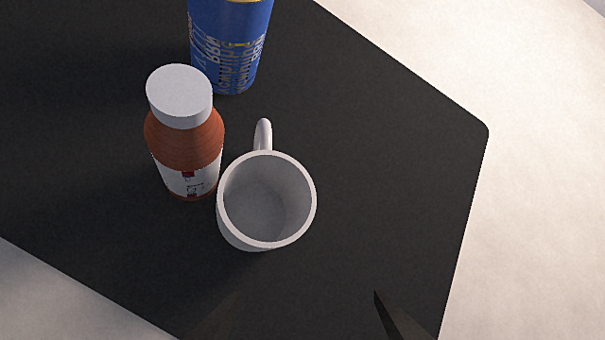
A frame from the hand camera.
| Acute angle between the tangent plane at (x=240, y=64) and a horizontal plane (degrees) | 90 |
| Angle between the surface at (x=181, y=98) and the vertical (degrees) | 90 |
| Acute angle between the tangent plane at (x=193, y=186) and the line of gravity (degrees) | 0 |
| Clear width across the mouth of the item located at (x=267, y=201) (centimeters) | 6.4 |
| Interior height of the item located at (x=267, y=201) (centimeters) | 6.8 |
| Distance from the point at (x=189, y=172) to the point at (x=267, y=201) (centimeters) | 10.2 |
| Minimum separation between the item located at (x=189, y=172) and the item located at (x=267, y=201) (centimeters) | 0.7 |
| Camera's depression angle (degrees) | 64 |
